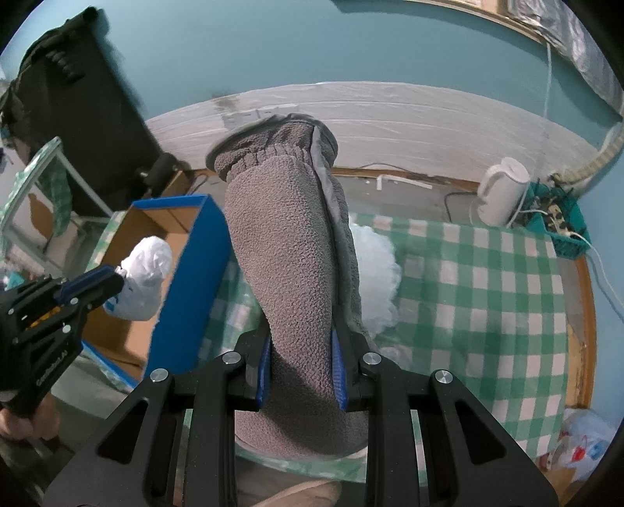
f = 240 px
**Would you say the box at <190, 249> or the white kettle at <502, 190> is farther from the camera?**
Looks like the white kettle.

